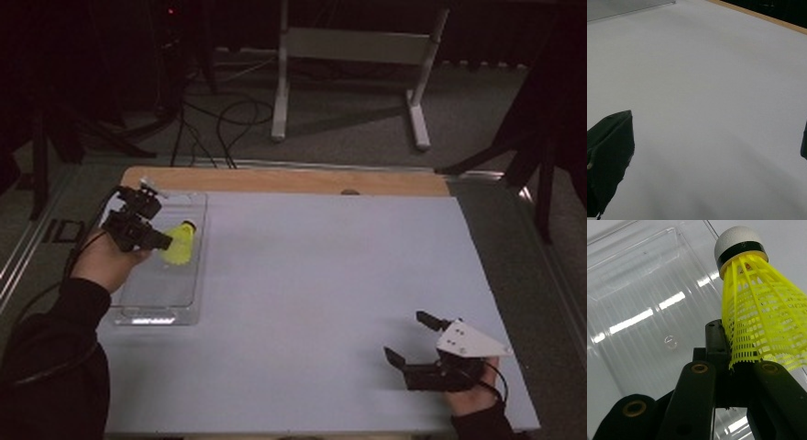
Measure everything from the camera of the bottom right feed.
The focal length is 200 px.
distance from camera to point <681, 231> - 24.2 centimeters
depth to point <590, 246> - 24.2 centimeters
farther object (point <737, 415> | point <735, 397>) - point <737, 415>
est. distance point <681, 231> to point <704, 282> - 7.0 centimeters
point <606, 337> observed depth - 22.6 centimeters
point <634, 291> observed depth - 23.3 centimeters
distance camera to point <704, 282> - 23.3 centimeters
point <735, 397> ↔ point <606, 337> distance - 18.7 centimeters
